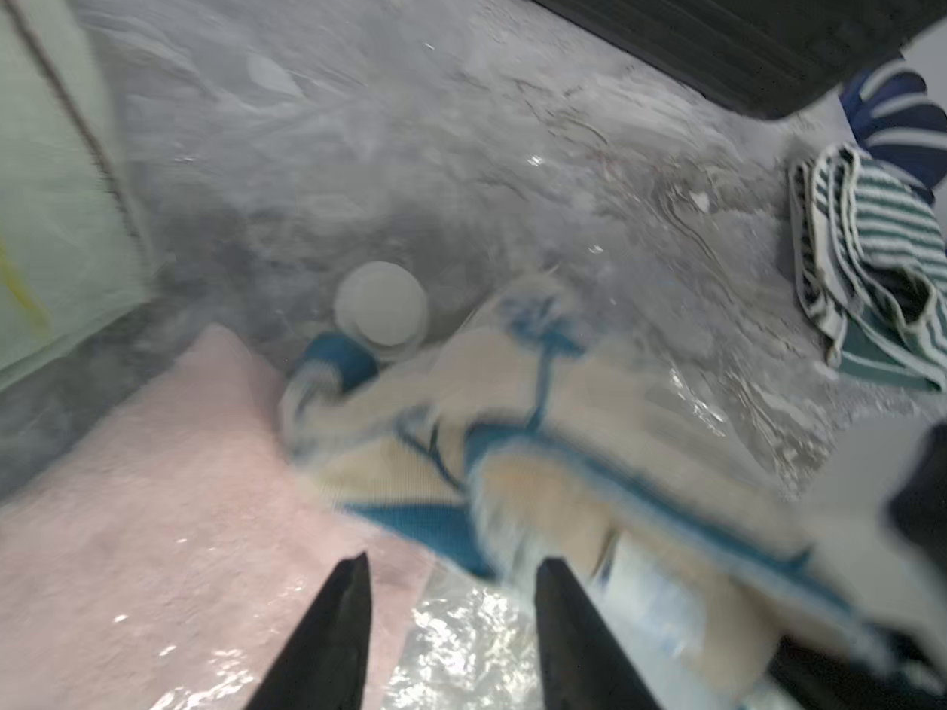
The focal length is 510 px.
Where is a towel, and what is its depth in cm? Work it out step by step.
Pixel: (873, 272)
Endpoints: (849, 145), (893, 384)
Apparent size = sqrt((893 - 849)^2 + (384 - 145)^2) = 243 px
Actual size ≈ 21.7 cm
Distance from the camera = focal length * actual size / apparent size = 510 * 21.7 / 243 = 45.5 cm
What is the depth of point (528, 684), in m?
0.270
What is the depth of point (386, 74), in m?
0.340
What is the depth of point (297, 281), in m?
0.280
